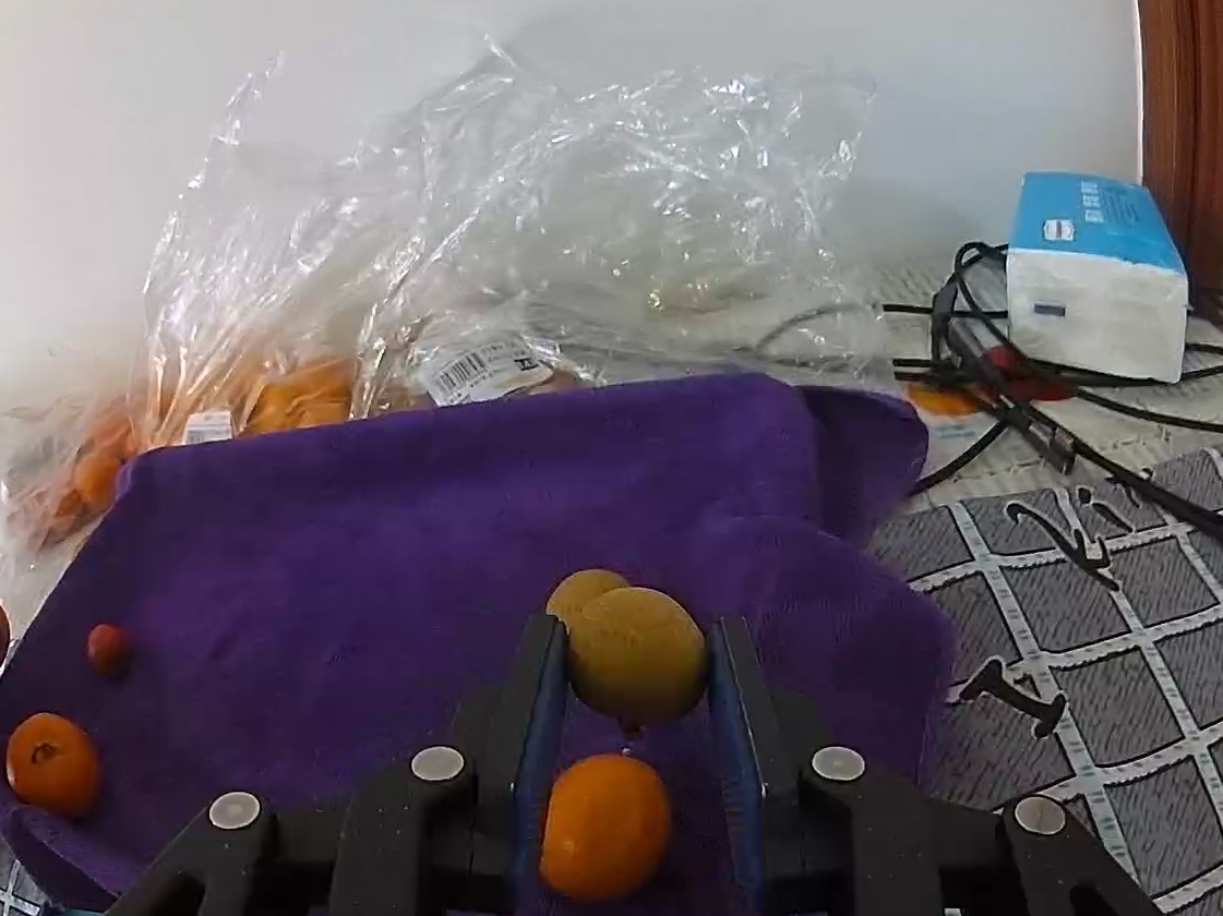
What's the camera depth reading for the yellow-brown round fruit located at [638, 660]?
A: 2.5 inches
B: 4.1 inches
B
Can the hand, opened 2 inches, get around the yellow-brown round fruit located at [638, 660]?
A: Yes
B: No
A
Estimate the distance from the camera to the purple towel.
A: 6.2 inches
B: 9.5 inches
B
